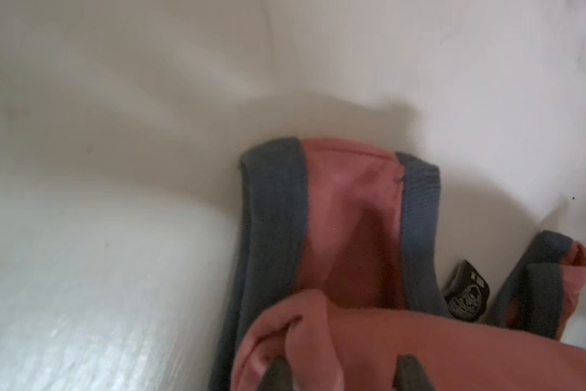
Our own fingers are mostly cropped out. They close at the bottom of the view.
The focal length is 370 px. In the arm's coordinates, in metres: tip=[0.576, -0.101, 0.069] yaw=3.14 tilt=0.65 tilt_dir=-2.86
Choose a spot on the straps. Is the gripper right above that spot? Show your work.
Straps: at (335, 217)
Where the gripper would land: (276, 301)
Error right in the picture ≈ 0.026 m
Error up in the picture ≈ 0.021 m
Picture right, in the arm's axes = (cos(yaw), sin(yaw)) = (cos(3.14), sin(3.14)) = (-1.000, 0.002)
Picture up, in the arm's axes = (-sin(yaw), cos(yaw)) = (-0.002, -1.000)
Move = error right × picture right + error up × picture up = 0.026 × (-1.000, 0.002) + 0.021 × (-0.002, -1.000) = (-0.026, -0.021) m
Target = tip + move = (0.576, -0.101) + (-0.026, -0.021) = (0.550, -0.122) m
Distance to move = √((-0.026)² + (-0.021)²) = 0.033 m
Lined up (within 0.02 m)? 0.033 ≥ 0.02, so no
